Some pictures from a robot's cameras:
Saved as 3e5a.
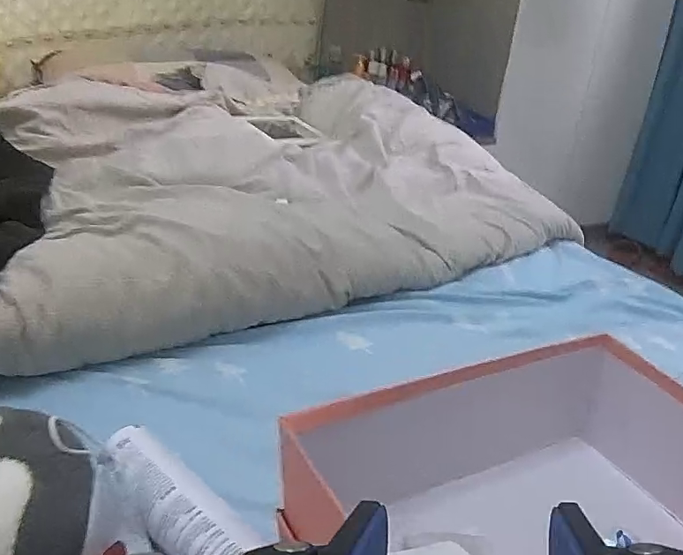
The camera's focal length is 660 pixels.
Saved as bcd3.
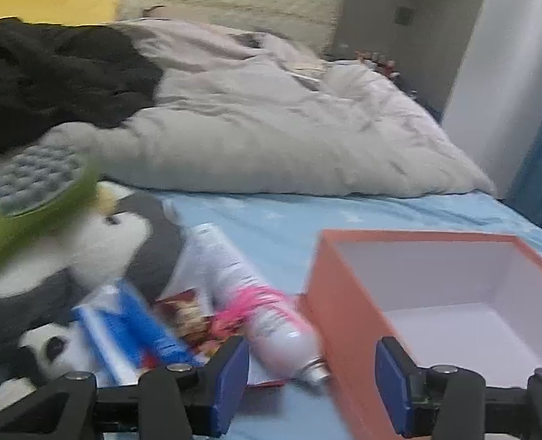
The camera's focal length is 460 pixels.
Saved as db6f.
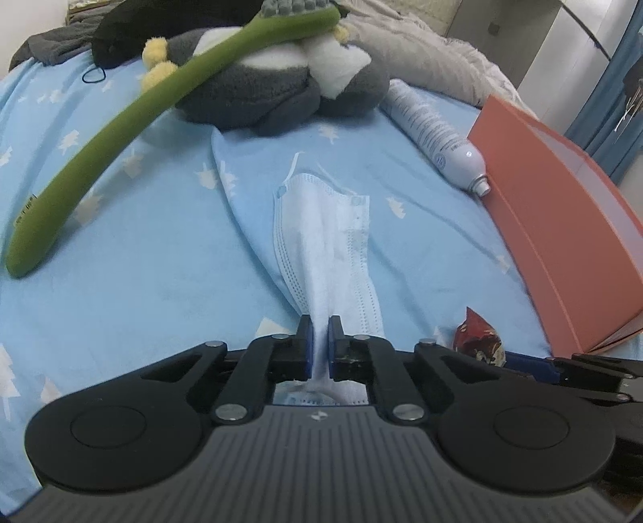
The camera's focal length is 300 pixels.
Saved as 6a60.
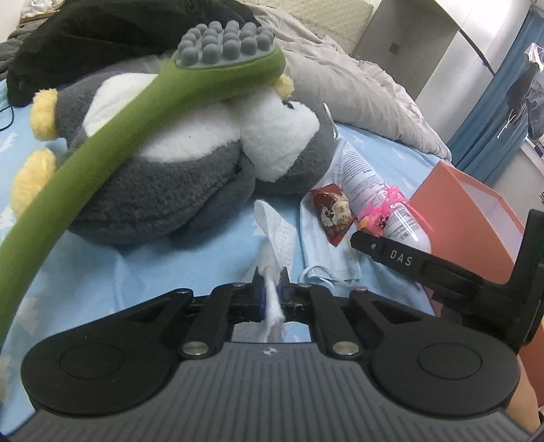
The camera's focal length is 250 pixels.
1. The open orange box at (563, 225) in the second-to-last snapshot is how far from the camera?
About 22.7 centimetres
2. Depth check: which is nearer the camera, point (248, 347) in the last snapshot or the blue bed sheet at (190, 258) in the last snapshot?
Point (248, 347) in the last snapshot
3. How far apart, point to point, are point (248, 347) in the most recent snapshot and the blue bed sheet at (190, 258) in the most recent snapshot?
About 14.6 centimetres
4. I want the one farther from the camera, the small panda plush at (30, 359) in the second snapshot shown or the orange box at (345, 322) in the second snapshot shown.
The orange box
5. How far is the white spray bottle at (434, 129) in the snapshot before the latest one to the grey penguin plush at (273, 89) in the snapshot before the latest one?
About 21.2 centimetres
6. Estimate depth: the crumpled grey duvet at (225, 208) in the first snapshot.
About 74.9 centimetres
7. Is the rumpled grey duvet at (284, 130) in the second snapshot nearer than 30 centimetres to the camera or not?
Nope
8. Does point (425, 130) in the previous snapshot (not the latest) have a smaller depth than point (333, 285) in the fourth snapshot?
Nope
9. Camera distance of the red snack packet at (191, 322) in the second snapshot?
About 44.5 centimetres
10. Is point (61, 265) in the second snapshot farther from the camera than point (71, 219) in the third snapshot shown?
Yep
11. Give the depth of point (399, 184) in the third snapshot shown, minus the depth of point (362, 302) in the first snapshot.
-45.7 centimetres
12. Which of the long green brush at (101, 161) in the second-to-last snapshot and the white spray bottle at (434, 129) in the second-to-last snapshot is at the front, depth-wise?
The long green brush
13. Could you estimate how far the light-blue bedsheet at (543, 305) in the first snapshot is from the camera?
About 82.4 centimetres
